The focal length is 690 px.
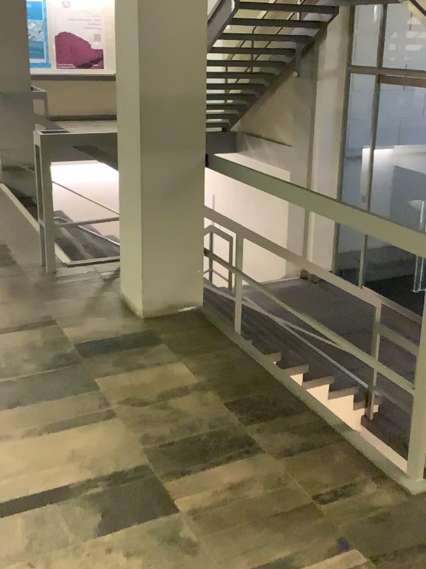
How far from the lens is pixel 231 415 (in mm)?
2922

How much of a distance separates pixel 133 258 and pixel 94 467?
1.43 m

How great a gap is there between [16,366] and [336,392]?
148 cm

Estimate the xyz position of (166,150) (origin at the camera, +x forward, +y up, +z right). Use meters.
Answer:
(3.60, 0.70, -0.24)

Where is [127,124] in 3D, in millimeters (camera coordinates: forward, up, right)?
(3500, 813, -436)

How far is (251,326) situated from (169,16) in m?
1.61

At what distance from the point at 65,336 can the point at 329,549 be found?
1909 mm

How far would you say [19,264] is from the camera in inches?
183

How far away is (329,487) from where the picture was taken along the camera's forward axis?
8.07ft

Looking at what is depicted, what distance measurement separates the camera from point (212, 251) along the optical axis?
387 cm

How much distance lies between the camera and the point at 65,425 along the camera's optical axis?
282 cm

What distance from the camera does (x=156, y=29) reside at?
11.1ft

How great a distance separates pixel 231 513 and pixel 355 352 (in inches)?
31.8

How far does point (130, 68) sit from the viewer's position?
3.41 m

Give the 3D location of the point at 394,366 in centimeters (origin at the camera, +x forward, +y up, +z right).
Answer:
(261, -31, 68)

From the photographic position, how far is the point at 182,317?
12.8 feet

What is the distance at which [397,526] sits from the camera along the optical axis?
89.3 inches
